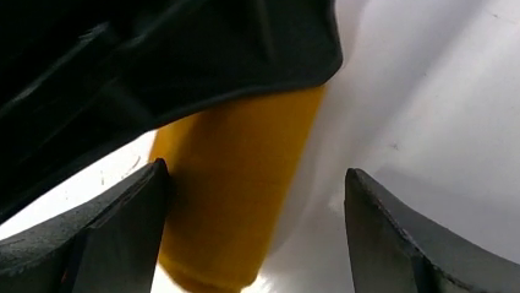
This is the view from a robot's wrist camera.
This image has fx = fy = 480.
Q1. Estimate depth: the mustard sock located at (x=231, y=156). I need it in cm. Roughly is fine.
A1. approximately 14 cm

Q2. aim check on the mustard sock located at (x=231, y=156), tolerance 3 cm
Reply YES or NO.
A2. YES

